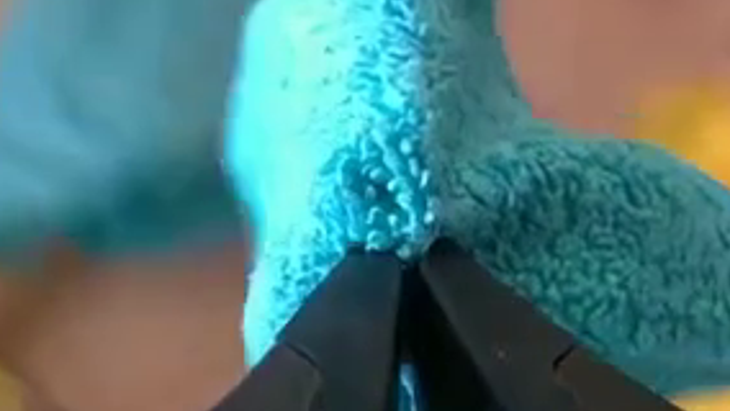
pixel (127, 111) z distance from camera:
32 cm.
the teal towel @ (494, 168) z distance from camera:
11 cm.
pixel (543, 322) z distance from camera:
8 cm.
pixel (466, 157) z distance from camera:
11 cm.
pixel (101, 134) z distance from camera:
31 cm.
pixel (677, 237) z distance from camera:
12 cm.
